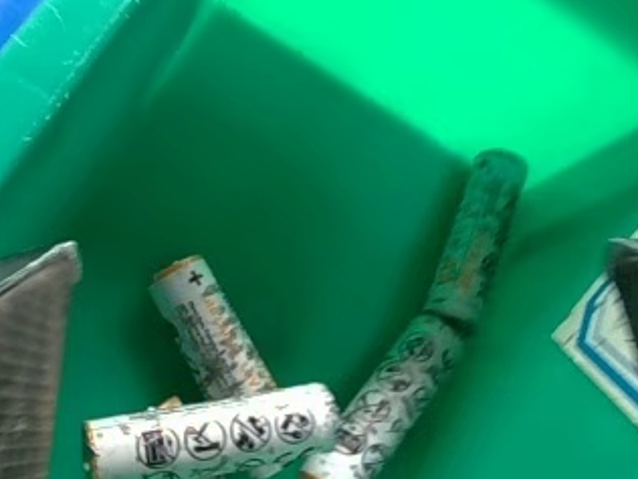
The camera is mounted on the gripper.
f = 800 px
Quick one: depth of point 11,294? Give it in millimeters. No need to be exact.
75 mm.
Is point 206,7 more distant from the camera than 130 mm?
Yes.
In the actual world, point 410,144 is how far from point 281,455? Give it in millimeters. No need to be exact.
94 mm.
